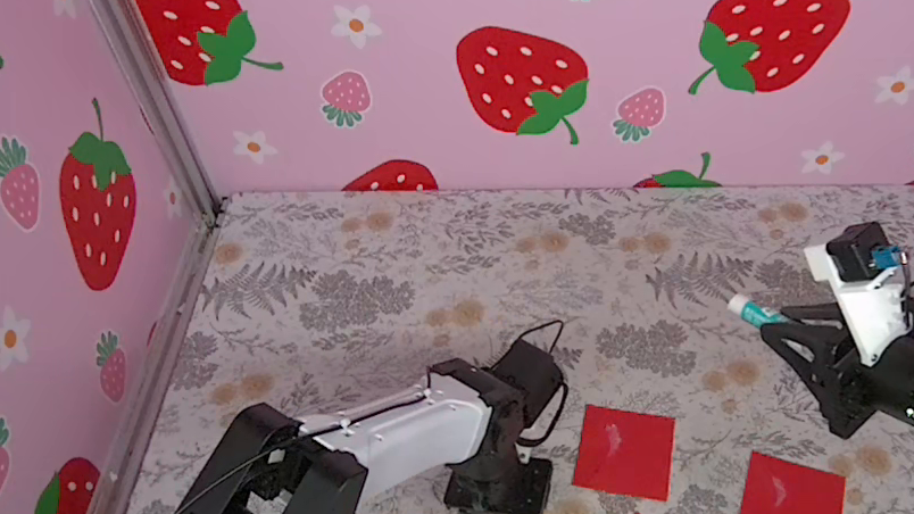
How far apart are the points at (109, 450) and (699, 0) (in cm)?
91.9
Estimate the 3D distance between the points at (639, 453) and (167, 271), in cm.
72.7
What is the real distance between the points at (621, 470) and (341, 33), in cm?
64.9
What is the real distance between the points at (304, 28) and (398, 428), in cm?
66.8
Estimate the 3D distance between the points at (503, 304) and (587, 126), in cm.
28.3
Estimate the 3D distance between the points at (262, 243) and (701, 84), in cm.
66.0
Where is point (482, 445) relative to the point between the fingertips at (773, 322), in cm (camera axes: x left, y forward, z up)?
23.6, 3.0, -10.5
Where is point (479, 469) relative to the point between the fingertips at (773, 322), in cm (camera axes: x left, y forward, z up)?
24.6, 10.1, -14.1
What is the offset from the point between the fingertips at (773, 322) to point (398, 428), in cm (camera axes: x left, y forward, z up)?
28.5, -8.3, -7.0
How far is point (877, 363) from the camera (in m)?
0.571
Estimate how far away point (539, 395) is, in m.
0.801
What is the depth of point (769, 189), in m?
1.257
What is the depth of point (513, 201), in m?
1.245
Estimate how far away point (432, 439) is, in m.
0.620
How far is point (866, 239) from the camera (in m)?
0.546
